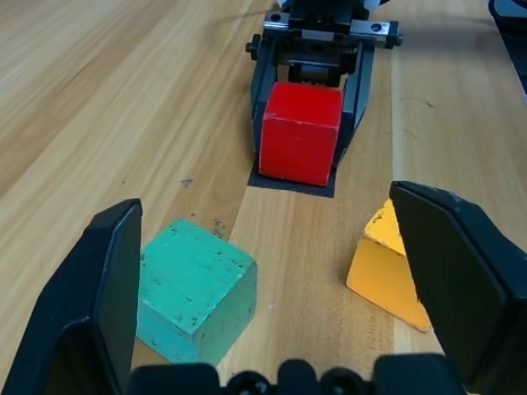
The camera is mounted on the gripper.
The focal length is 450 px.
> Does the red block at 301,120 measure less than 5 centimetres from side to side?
Yes
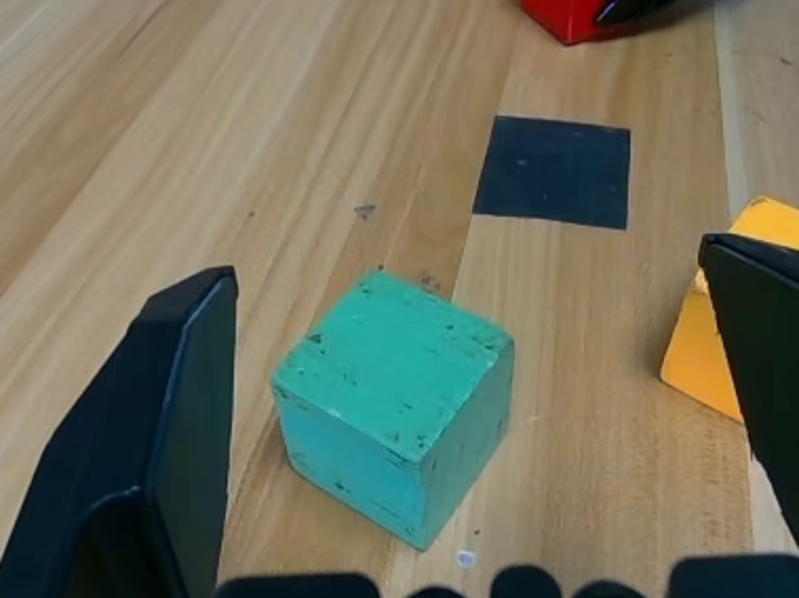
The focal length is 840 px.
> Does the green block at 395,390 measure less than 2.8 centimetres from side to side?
No
